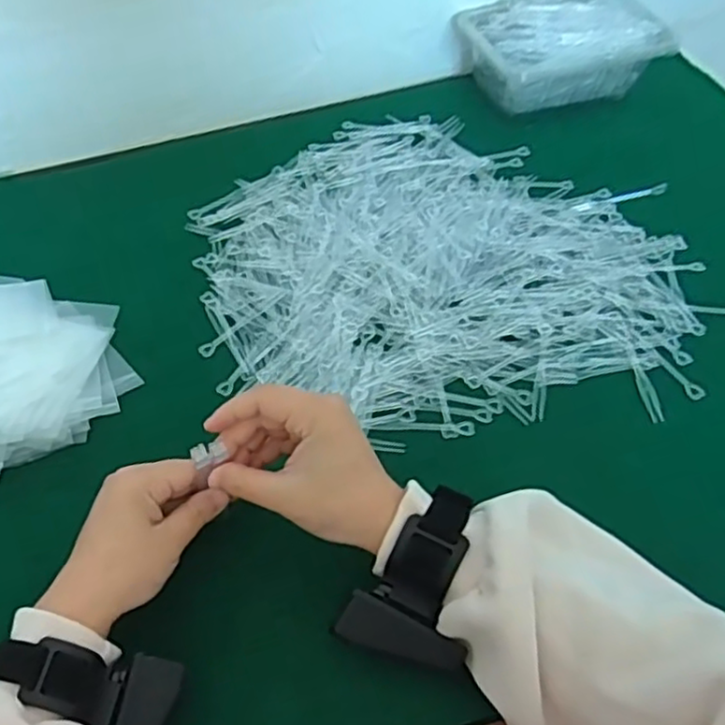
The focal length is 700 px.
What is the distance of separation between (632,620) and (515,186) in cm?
43.3

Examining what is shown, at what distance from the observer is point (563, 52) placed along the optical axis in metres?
0.74

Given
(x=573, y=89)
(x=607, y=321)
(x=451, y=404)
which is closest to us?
(x=451, y=404)

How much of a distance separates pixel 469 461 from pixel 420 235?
0.21 meters

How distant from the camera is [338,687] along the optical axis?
1.257ft

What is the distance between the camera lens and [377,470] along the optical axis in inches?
15.53

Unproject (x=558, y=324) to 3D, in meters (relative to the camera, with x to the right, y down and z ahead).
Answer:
(0.144, -0.023, 0.575)

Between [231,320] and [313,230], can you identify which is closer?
[231,320]

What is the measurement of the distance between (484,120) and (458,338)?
0.994 ft

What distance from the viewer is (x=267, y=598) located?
0.40 metres

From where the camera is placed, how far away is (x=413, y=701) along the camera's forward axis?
1.237 ft

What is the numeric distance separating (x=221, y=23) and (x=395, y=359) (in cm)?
38.9

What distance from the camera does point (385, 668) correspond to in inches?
15.05

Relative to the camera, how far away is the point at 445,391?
1.734ft

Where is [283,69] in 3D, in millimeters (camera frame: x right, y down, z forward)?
(-84, -280, 741)

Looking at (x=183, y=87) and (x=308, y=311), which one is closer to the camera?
(x=308, y=311)

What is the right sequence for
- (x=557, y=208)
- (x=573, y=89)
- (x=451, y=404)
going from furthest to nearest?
(x=573, y=89)
(x=557, y=208)
(x=451, y=404)

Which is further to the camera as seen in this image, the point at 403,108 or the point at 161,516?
the point at 403,108

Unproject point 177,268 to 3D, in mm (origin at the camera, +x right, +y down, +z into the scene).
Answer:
(-161, -78, 601)

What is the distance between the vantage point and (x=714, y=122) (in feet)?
2.40

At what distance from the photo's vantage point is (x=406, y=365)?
21.09 inches

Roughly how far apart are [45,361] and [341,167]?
1.112ft

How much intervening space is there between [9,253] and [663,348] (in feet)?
1.76
